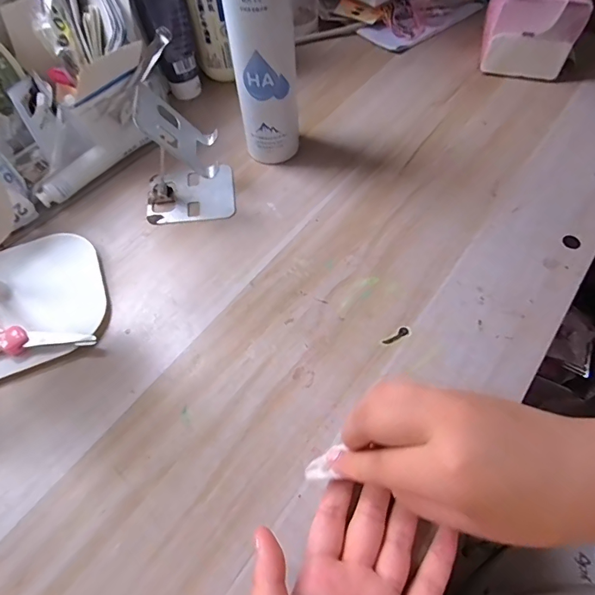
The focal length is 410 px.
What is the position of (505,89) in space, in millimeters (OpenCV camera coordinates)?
(253, -253, 498)

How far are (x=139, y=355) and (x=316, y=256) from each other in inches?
7.08

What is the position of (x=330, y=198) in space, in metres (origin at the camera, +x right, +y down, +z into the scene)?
(0.034, -0.102, 0.424)

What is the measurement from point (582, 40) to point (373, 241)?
1.514 feet

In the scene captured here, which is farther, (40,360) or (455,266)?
(455,266)

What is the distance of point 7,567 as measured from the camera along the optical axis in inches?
10.44

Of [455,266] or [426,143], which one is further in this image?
[426,143]

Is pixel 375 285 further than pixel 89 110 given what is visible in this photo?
No

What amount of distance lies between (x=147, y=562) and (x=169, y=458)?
6.5cm

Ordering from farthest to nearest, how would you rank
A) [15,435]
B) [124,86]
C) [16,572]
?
1. [124,86]
2. [15,435]
3. [16,572]

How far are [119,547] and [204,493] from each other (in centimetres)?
6.1

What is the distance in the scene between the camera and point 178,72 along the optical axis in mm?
491

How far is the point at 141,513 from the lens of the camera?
28.2 centimetres

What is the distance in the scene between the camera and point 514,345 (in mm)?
337

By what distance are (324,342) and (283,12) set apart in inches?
10.78

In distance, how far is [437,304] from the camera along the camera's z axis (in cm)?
35.8

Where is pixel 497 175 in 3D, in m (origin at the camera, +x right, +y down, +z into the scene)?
(0.210, -0.128, 0.430)

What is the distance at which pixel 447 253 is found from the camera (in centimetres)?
38.6

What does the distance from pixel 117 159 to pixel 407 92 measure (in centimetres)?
35.7

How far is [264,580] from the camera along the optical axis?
0.725 ft

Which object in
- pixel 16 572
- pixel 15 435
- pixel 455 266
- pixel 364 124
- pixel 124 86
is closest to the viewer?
pixel 16 572

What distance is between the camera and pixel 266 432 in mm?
306

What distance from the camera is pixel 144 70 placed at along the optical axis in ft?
1.441
